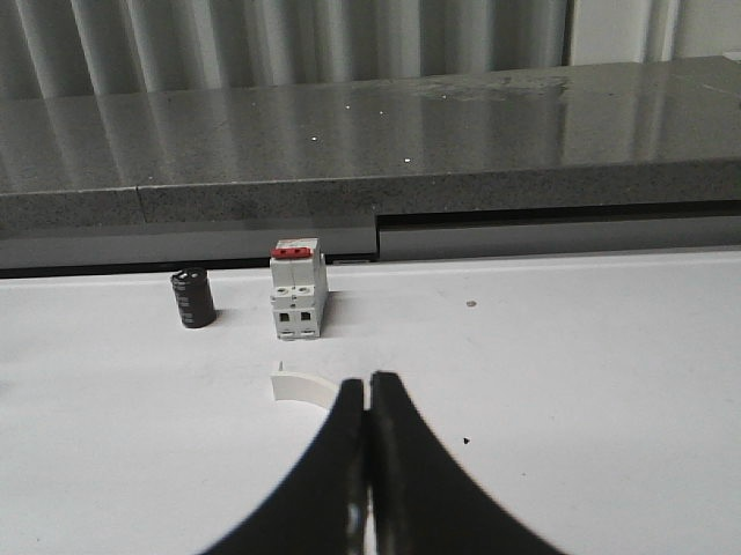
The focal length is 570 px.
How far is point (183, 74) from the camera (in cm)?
109.5
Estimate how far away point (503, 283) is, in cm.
53.6
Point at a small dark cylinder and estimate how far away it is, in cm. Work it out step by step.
Position in the image: (191, 288)
Endpoints: (187, 268), (200, 327)
Apparent span = √((200 − 187)² + (327 − 268)²) = 60 px
Actual span ≈ 5.2 cm
Depth = focal length × actual span / apparent span = 570 × 5.2 / 60 = 49.4 cm
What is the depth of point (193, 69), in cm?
108.6
